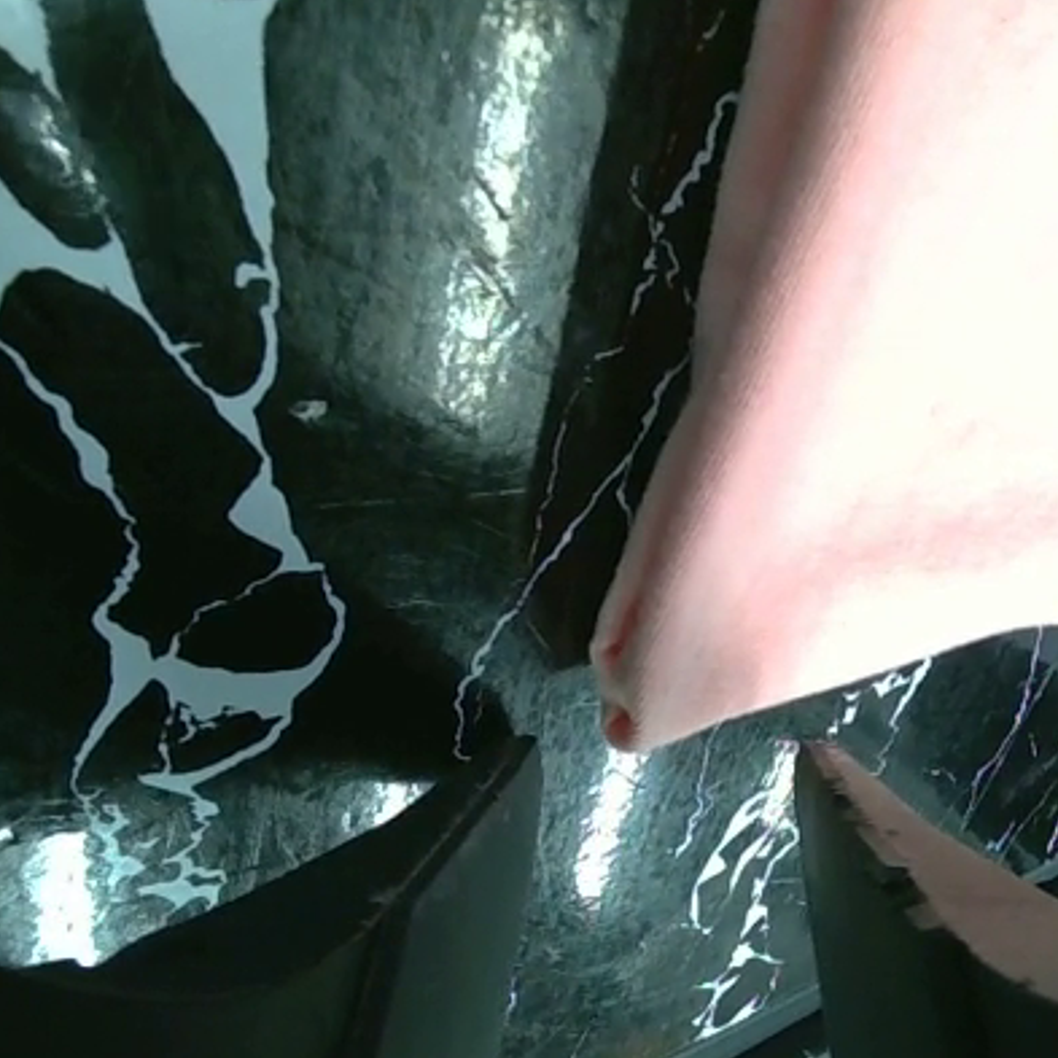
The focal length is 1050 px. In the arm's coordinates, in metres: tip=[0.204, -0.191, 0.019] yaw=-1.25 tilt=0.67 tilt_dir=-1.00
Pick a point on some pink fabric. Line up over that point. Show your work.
Pink fabric: at (889, 459)
Where the gripper would land: (629, 741)
Offset right in the image ≈ 0.046 m
Offset up in the image ≈ 0.032 m
Image right, in the arm's axes = (cos(yaw), sin(yaw)) = (cos(-1.25), sin(-1.25)) = (0.315, -0.949)
Image up, in the arm's axes = (-sin(yaw), cos(yaw)) = (0.949, 0.315)
Move = offset right · image right + offset up · image up = 0.046 · (0.315, -0.949) + 0.032 · (0.949, 0.315) = (0.045, -0.034) m
Target = tip + move = (0.204, -0.191) + (0.045, -0.034) = (0.249, -0.225) m
Length of the move = √(0.045² + (-0.034)²) = 0.056 m
Lined up before moving (within 0.02 m)? 0.056 ≥ 0.02, so no
